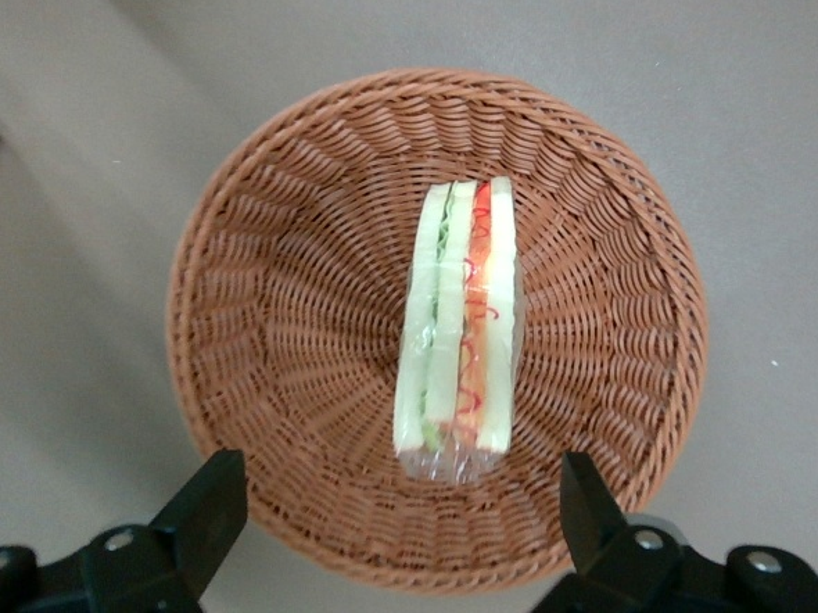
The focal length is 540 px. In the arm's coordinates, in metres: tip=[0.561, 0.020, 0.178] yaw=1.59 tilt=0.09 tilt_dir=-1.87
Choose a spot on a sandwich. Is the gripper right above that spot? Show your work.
Sandwich: pixel (460, 330)
Going straight down, the gripper lands at: (428, 396)
Offset right in the image ≈ 0.012 m
Offset up in the image ≈ 0.023 m
Image right, in the arm's axes = (cos(yaw), sin(yaw)) = (cos(1.59), sin(1.59)) = (-0.019, 1.000)
Image up, in the arm's axes = (-sin(yaw), cos(yaw)) = (-1.000, -0.019)
Move = offset right × image right + offset up × image up = 0.012 × (-0.019, 1.000) + 0.023 × (-1.000, -0.019) = (-0.023, 0.012) m
Goal = tip + move = (0.561, 0.020) + (-0.023, 0.012) = (0.538, 0.032) m
Distance to move = √((-0.023)² + 0.012²) = 0.026 m
Lined up (within 0.02 m)? 0.026 ≥ 0.02, so no
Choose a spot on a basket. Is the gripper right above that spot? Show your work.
Basket: pixel (279, 282)
Going straight down, the gripper lands at: (428, 396)
Offset right in the image ≈ -0.105 m
Offset up in the image ≈ 0.033 m
Image right, in the arm's axes = (cos(yaw), sin(yaw)) = (cos(1.59), sin(1.59)) = (-0.019, 1.000)
Image up, in the arm's axes = (-sin(yaw), cos(yaw)) = (-1.000, -0.019)
Move = offset right × image right + offset up × image up = -0.105 × (-0.019, 1.000) + 0.033 × (-1.000, -0.019) = (-0.031, -0.106) m
Goal = tip + move = (0.561, 0.020) + (-0.031, -0.106) = (0.530, -0.086) m
Distance to move = √((-0.031)² + (-0.106)²) = 0.110 m
Lined up (within 0.02 m)? 0.110 ≥ 0.02, so no
